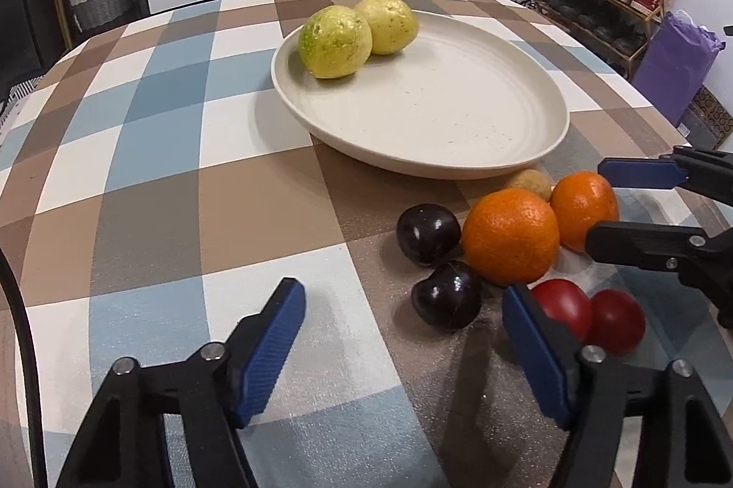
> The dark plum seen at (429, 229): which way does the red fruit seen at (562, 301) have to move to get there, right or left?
left
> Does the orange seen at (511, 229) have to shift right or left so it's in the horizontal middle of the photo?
left
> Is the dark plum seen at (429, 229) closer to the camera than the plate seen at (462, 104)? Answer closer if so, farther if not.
closer
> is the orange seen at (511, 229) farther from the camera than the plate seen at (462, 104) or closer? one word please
closer
